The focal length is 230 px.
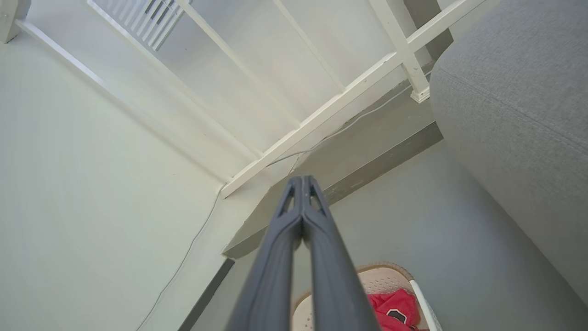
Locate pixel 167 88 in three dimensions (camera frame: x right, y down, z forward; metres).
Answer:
(-0.484, -0.293, 0.853)

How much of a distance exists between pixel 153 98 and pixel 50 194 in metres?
0.45

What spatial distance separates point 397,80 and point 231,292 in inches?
41.75

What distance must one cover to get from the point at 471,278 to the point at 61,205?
1.13 meters

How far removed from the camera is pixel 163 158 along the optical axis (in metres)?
0.86

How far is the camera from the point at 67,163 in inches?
27.82

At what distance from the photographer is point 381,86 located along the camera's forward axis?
0.88 metres

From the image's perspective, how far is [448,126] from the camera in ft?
1.27

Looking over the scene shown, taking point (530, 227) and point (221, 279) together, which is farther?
point (221, 279)

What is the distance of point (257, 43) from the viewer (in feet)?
2.85

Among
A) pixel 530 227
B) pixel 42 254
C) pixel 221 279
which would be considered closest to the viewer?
pixel 530 227

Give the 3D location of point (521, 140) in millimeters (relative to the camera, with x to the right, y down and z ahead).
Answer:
(234, -25, 221)

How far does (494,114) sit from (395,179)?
451 millimetres

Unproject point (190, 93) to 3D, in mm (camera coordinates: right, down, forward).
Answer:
(-335, -233, 730)

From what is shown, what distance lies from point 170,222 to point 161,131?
35.2 centimetres

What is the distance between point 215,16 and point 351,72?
0.56 m

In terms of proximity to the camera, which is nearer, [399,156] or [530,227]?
[530,227]

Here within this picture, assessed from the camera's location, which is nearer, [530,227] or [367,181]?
[530,227]

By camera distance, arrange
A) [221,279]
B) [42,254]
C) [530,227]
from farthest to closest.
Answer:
[221,279]
[42,254]
[530,227]

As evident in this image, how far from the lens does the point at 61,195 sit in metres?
0.70

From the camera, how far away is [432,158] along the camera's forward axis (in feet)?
2.09

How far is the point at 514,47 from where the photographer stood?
0.25 metres

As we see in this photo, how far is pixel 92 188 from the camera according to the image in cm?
74.2
